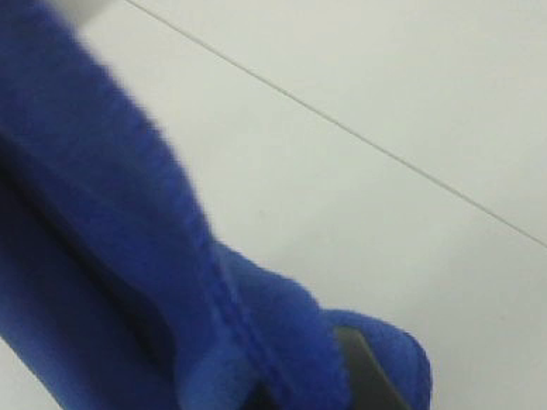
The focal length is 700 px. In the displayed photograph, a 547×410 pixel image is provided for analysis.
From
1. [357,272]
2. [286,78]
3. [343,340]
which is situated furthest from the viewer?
[286,78]

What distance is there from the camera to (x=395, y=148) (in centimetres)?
66.1

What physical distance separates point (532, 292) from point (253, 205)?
0.841 feet

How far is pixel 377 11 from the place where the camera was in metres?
0.735

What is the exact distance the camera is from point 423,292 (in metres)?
0.600

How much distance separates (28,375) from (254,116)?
0.297 meters

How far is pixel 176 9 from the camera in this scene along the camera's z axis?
72.6cm

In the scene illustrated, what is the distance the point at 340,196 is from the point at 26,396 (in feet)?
0.996

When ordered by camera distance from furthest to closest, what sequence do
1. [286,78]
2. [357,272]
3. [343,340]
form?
[286,78] > [357,272] > [343,340]

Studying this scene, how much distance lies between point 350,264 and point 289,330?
0.505 metres

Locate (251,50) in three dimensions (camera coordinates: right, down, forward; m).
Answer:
(-0.022, -0.155, 0.707)

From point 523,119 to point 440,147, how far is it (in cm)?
9.3

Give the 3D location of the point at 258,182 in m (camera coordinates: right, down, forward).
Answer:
(-0.013, -0.021, 0.642)

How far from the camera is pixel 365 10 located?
28.93 inches

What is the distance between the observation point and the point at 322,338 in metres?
0.110

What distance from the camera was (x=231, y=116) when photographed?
67.3 centimetres

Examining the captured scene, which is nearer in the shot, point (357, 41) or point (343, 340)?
point (343, 340)

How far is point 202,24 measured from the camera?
0.718 metres

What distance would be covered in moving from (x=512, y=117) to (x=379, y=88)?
0.133 meters

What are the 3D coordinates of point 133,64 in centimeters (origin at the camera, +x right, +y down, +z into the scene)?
(-13.6, -13.7, 69.7)

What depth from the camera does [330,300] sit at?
594 mm

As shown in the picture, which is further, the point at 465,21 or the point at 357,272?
the point at 465,21
